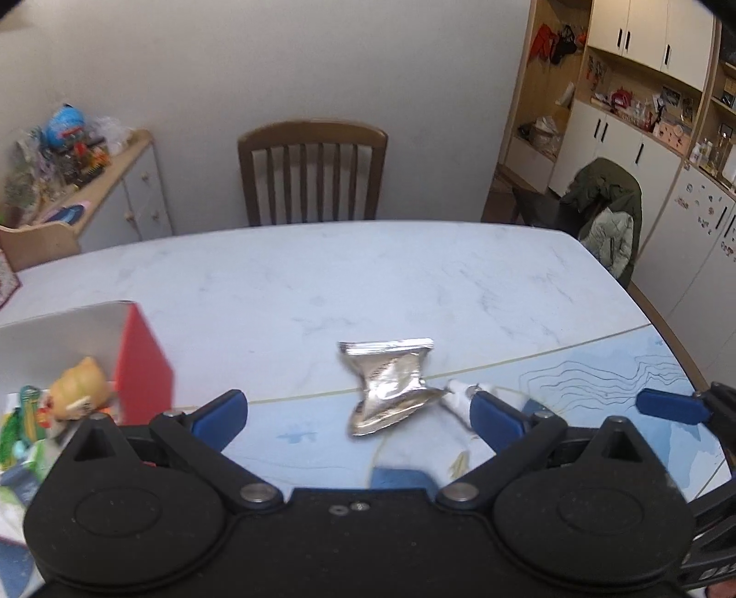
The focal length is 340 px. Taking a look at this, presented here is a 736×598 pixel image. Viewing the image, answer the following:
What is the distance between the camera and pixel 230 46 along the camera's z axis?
2.386 feet

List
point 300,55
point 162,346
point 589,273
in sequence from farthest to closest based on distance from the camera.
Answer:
point 300,55 → point 589,273 → point 162,346

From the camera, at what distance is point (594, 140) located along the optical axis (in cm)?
172.5

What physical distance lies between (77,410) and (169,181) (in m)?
1.013

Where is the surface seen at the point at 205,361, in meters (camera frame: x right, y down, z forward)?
(-0.178, 0.052, 0.357)

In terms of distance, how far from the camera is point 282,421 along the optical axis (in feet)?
1.048

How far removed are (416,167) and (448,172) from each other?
142 millimetres

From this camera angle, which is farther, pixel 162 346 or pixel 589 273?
pixel 589 273

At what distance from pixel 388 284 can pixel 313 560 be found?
431mm

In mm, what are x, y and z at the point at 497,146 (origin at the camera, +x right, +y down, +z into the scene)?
(536, -673, 1172)

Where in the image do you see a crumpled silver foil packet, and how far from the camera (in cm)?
(390, 385), 31.6 cm

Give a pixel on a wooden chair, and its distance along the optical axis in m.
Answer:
(313, 169), 1.092 m

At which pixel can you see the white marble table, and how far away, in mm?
(368,275), 476 mm

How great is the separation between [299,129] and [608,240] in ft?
4.212

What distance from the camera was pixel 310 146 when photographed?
1024mm

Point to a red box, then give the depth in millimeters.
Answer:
(137, 363), 238 millimeters

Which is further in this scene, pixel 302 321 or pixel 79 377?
pixel 302 321

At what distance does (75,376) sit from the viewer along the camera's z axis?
248 mm

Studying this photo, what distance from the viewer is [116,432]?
0.070m

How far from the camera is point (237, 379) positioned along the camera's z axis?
0.346 meters

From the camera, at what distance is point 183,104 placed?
2.680 feet
